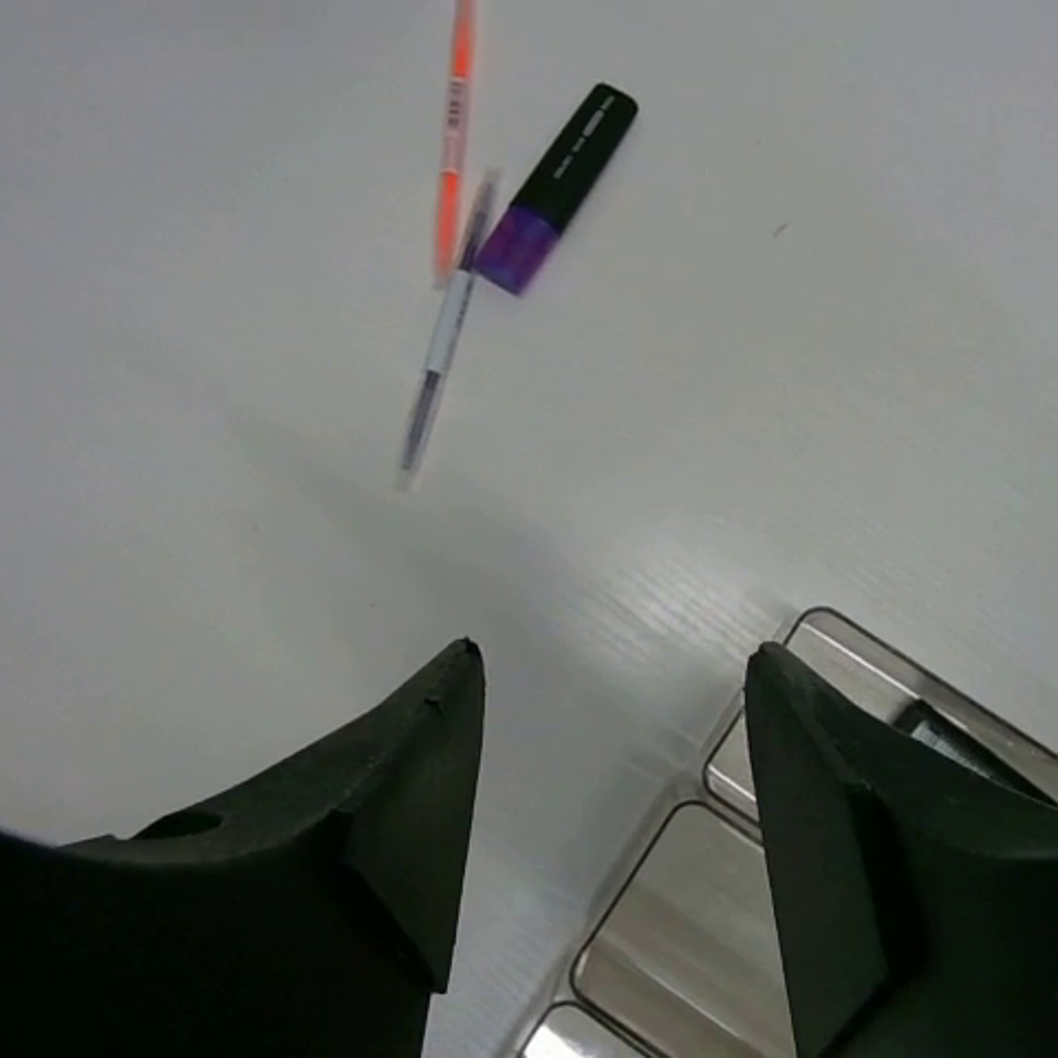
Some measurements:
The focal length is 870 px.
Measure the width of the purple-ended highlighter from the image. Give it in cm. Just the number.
2.5

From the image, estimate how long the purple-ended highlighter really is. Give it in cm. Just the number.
10.6

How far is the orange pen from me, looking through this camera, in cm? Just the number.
40.8

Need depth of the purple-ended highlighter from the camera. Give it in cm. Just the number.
38.6

